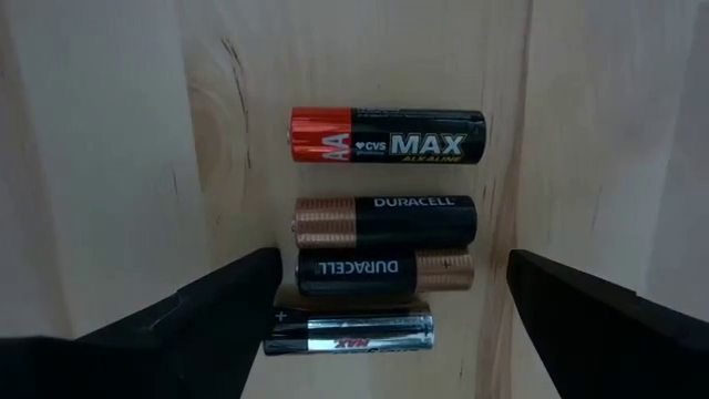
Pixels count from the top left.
For the red-ended battery near (336, 134) to reach the black AA battery near (397, 222), which vertical direction in the image does it need to move?
Options: up | down
down
On screen, is the slim silver-and-black cylindrical battery near (370, 330) positioned down or up compared with the black AA battery near (397, 222)?
Options: down | up
down
Name the horizontal side of the gripper, as seen in the picture, where the red-ended battery near (336, 134) is.
Options: right | left
left
